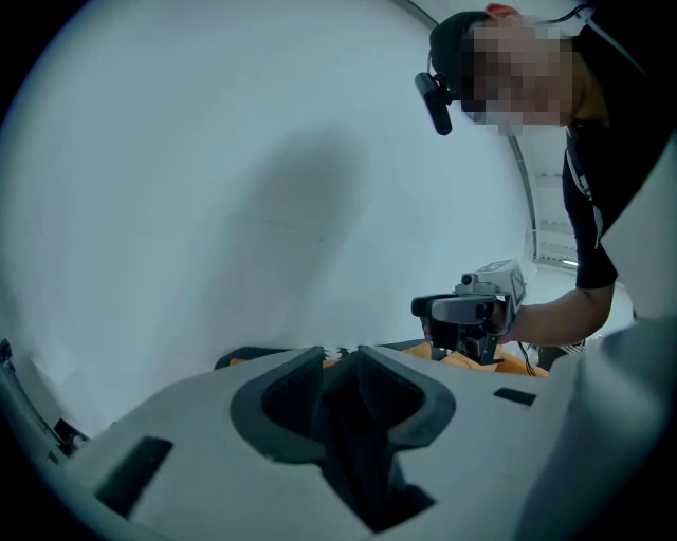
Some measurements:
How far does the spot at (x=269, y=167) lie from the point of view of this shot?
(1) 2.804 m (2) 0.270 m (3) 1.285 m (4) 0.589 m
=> 2
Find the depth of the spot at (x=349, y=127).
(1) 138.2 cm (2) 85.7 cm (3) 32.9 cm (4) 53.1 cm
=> 3
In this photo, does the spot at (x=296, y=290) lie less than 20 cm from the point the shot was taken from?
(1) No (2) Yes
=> 1
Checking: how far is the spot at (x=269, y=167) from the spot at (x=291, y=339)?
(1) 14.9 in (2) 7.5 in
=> 1
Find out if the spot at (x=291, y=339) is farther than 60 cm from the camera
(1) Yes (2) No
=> 2
